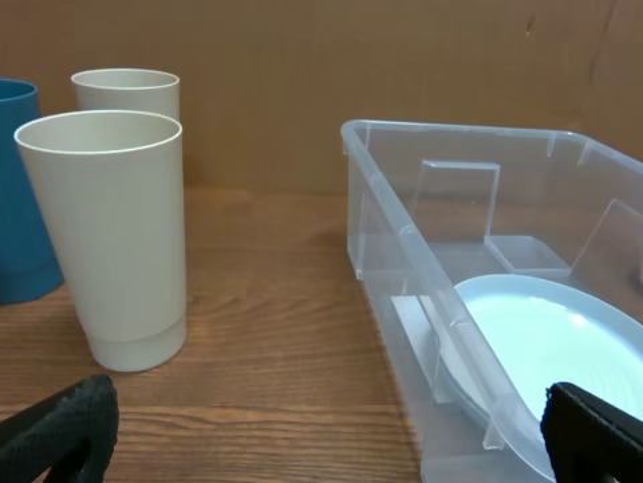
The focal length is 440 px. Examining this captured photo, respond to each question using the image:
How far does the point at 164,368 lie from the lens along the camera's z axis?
1.052 feet

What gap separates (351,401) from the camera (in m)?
0.30

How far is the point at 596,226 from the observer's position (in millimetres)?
446

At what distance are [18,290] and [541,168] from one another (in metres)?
0.53

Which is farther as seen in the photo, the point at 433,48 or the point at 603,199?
the point at 433,48

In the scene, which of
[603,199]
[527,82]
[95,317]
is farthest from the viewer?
[527,82]

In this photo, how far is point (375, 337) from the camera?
364 mm

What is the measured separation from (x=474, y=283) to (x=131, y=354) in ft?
0.91

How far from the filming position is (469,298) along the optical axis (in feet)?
1.20

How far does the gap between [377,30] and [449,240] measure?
265 millimetres

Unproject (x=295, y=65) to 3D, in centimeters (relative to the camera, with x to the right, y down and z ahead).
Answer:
(-3.1, -21.6, 53.4)

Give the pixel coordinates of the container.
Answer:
(453, 362)

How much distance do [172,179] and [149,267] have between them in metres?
0.06

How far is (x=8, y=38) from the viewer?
512mm

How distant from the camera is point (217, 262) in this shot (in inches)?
17.61

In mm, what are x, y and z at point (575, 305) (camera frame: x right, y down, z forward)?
(219, 55, 366)

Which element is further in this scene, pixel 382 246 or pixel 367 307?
pixel 367 307

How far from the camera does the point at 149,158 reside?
0.24 meters
